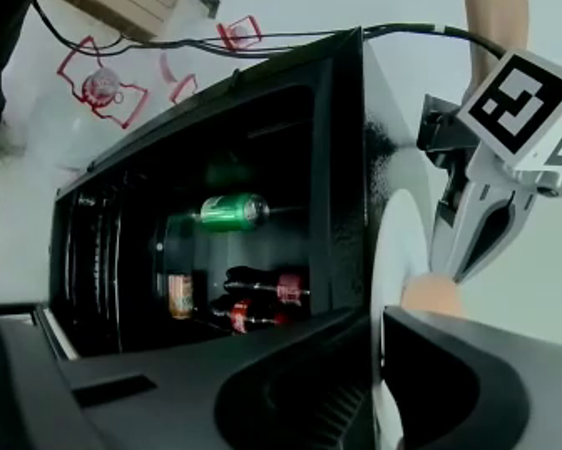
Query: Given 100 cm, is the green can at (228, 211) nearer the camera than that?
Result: Yes.
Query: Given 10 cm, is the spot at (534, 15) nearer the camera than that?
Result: No.
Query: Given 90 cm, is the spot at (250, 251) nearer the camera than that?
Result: Yes.
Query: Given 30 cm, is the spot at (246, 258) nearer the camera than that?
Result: No.
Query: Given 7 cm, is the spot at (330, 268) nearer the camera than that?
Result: No.
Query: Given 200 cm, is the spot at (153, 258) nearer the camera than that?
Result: Yes.
